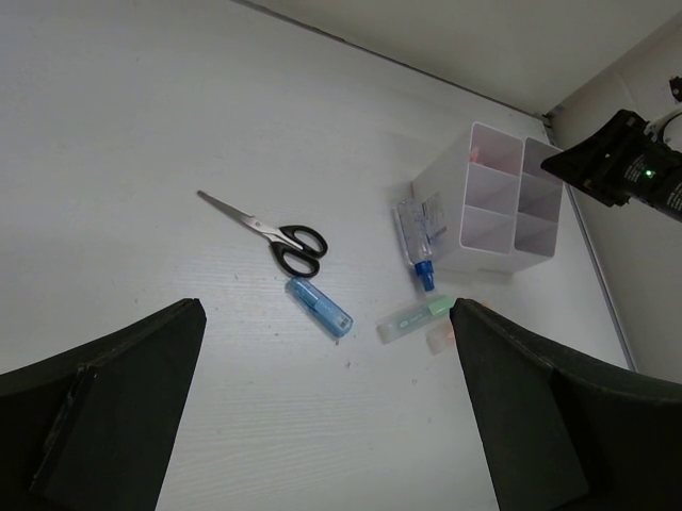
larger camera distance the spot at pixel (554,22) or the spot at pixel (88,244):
the spot at pixel (554,22)
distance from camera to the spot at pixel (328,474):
40.1 cm
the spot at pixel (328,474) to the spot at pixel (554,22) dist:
77.9 cm
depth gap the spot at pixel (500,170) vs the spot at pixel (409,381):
9.6 cm
